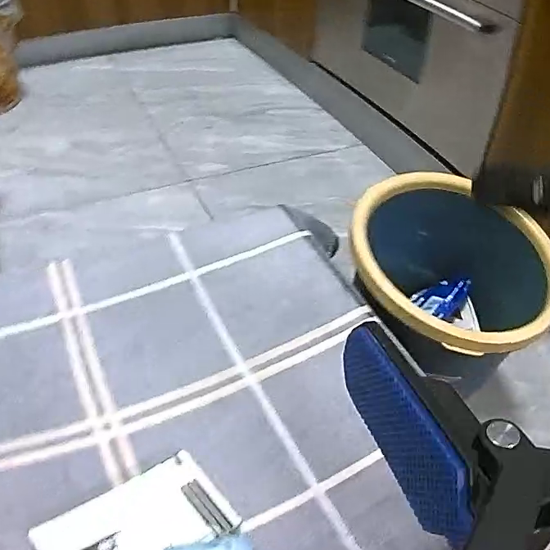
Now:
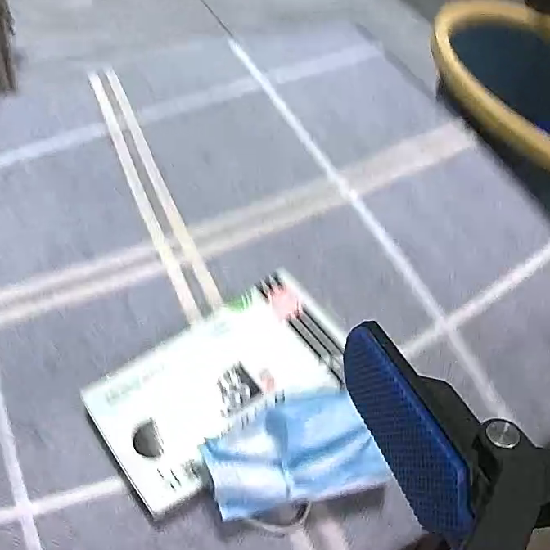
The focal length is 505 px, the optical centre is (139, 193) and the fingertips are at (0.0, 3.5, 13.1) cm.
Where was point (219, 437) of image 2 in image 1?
out of view
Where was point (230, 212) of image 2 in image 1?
[150, 398]
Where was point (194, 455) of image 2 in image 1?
out of view
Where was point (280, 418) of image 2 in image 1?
out of view
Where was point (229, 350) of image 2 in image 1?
[134, 508]
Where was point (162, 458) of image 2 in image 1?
out of view
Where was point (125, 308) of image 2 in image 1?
[64, 471]
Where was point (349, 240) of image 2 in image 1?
[245, 421]
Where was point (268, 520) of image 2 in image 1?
out of view
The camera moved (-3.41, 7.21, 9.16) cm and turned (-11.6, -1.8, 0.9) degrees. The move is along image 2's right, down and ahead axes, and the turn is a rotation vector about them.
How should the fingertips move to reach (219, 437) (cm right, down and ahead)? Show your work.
Same point in image 1: out of view, so can't triangulate
Estimated depth ≈ 18.4 cm
Right of the camera ≈ 3.2 cm
Down from the camera ≈ 9.8 cm
From the fingertips = (right, down, depth) - fingertips = (3.2, 9.8, 18.4) - (0.0, 3.5, 13.1) = (3.2, 6.3, 5.3) cm
Between the fingers? no
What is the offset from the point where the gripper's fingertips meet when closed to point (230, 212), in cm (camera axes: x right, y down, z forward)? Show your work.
Same point in image 1: (150, 398)
Lens distortion: too large to triangulate
Estimated depth ≈ 31.7 cm
Right of the camera = (x - centre x) · depth / focal length = (230 - 139) · 31.7 / 505 = 5.7 cm
Down from the camera = (y - centre y) · depth / focal length = (212 - 193) · 31.7 / 505 = 1.2 cm
From the fingertips = (right, down, depth) - fingertips = (5.7, 1.2, 31.7) - (0.0, 3.5, 13.1) = (5.7, -2.3, 18.6) cm
Between the fingers? no
